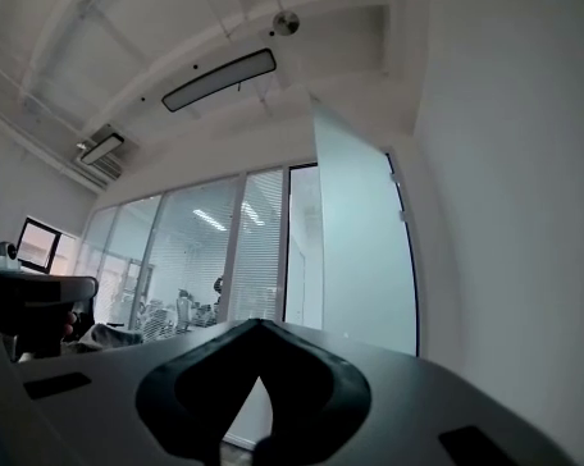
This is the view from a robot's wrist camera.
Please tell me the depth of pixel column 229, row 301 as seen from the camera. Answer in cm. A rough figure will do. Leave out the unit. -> 141
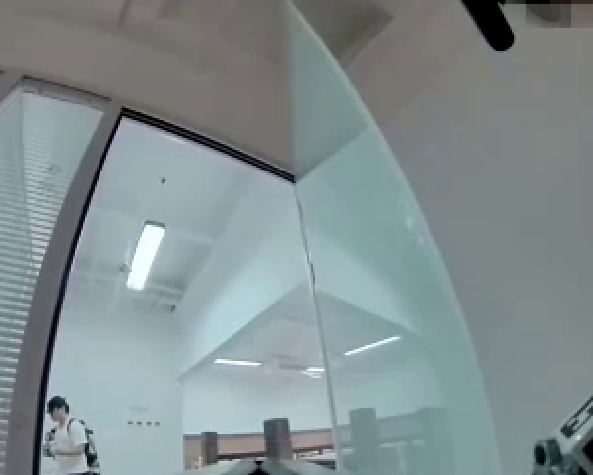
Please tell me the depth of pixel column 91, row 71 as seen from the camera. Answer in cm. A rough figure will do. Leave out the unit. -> 108
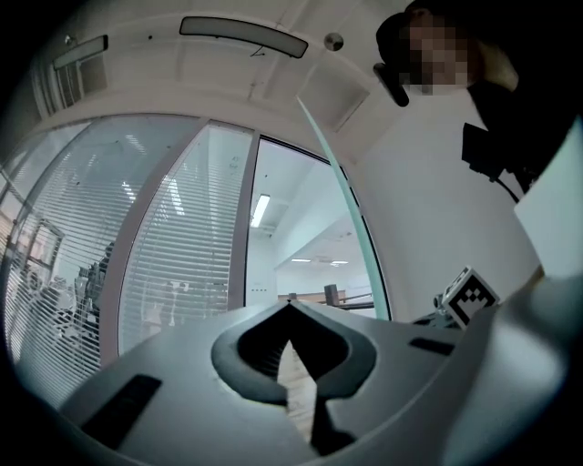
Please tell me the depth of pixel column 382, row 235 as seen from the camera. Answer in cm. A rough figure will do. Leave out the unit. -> 101
